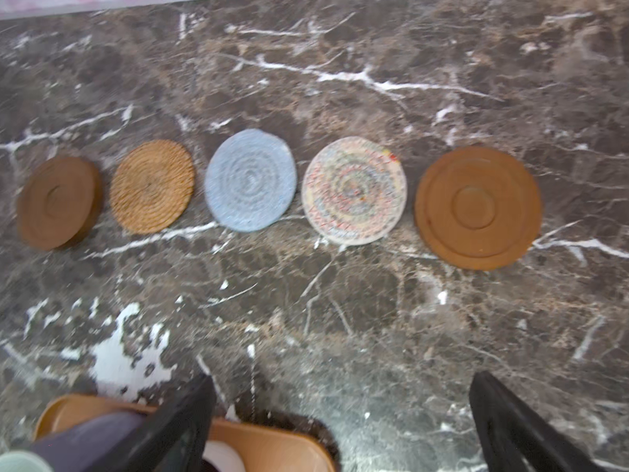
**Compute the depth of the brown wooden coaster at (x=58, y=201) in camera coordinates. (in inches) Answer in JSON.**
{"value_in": 12.6}

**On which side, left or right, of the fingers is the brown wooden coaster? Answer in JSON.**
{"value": "left"}

